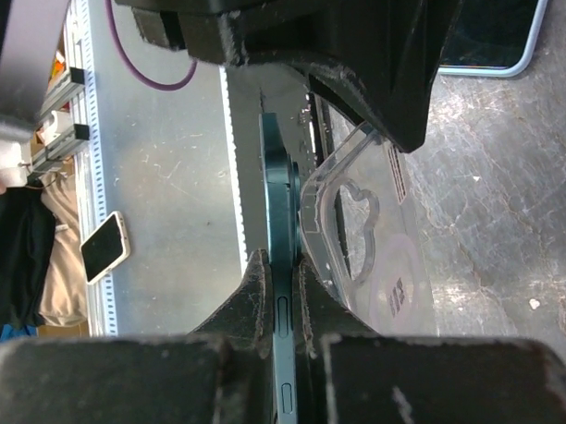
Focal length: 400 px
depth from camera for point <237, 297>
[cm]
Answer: 9.9 centimetres
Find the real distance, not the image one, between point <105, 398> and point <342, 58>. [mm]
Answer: 111 millimetres
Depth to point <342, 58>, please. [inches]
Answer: 4.7 inches
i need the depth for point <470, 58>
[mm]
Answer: 291 millimetres
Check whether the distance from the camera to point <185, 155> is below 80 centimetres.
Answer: yes
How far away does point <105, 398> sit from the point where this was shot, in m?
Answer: 0.032 metres
